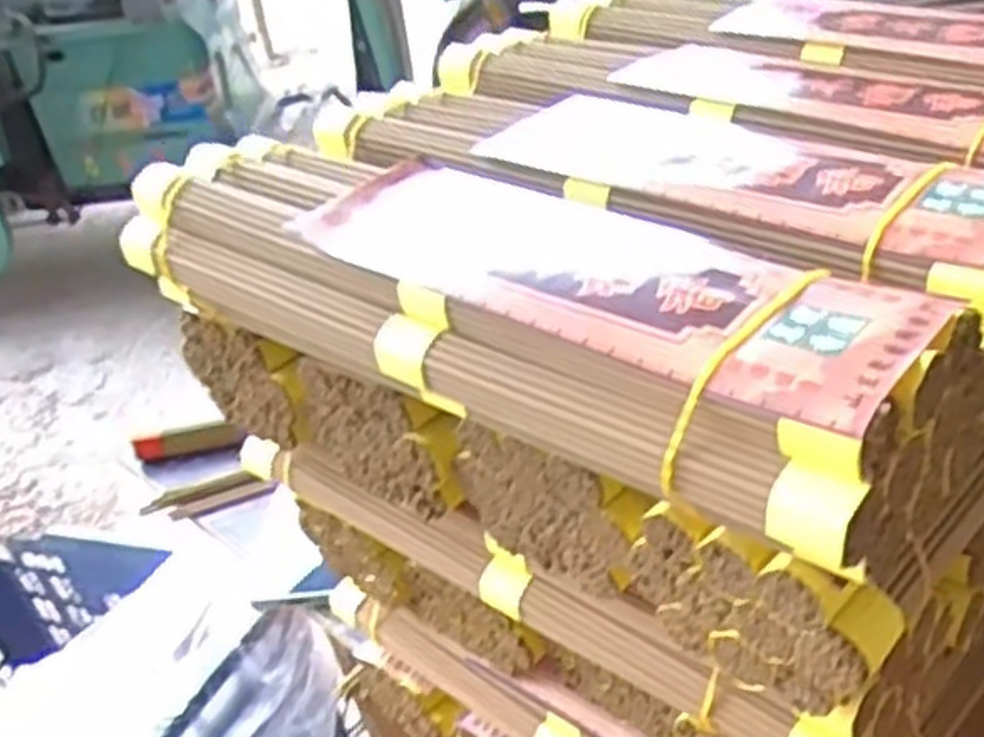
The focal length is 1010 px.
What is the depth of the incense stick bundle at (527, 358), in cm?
33.0
